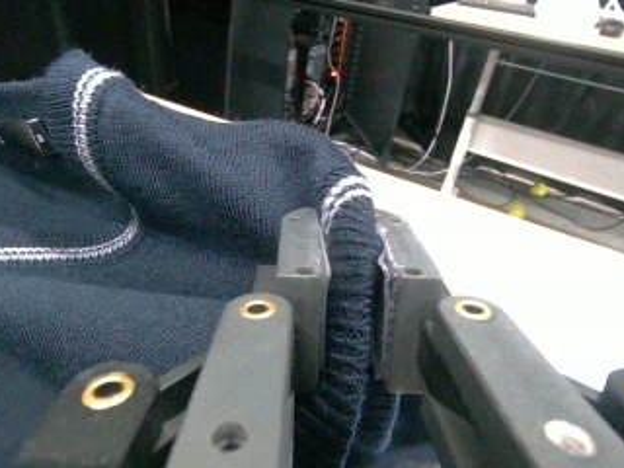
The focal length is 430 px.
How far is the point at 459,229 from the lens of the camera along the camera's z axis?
0.43 meters

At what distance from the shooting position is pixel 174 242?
0.18 meters

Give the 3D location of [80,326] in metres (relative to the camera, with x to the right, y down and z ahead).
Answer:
(-0.076, 0.030, 0.138)

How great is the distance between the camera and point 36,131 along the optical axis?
17.5cm

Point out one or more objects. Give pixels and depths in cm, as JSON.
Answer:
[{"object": "small dark tag", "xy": [26, 135], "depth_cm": 17.7}]

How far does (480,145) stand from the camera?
1575 mm

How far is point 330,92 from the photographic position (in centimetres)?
201.6

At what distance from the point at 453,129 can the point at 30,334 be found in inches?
76.83

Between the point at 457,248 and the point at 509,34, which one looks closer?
the point at 457,248

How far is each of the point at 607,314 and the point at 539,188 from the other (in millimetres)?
1740

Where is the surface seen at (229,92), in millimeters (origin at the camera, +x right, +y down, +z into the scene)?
(-304, -520, 1552)

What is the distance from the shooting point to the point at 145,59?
1399 millimetres

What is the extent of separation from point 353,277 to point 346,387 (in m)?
0.02

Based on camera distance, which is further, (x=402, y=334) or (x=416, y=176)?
(x=416, y=176)

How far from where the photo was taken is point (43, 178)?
19.4 centimetres

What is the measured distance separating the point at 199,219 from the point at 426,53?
187.8 centimetres

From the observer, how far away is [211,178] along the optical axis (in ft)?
0.51

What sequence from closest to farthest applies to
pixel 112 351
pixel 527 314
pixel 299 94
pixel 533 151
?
pixel 112 351 → pixel 527 314 → pixel 533 151 → pixel 299 94
